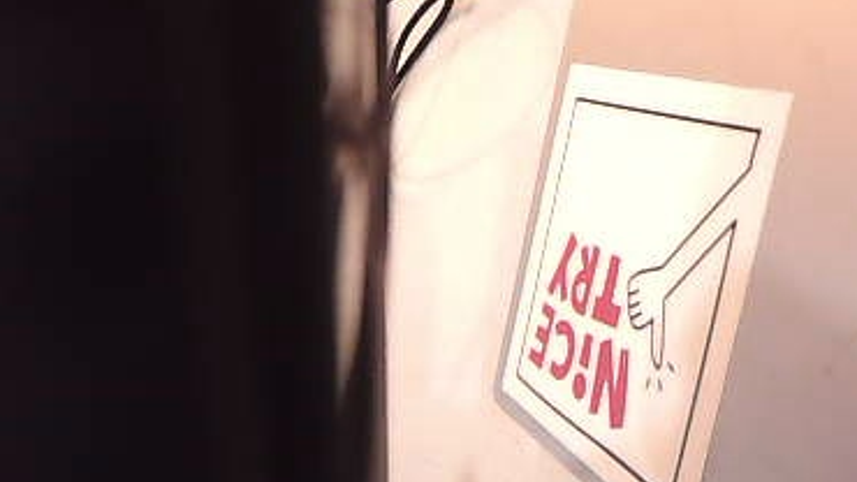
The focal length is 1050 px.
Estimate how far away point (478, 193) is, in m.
0.370
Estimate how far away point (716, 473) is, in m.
0.201
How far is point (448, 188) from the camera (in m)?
0.396
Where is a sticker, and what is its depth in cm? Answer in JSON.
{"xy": [661, 170], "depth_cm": 23.2}
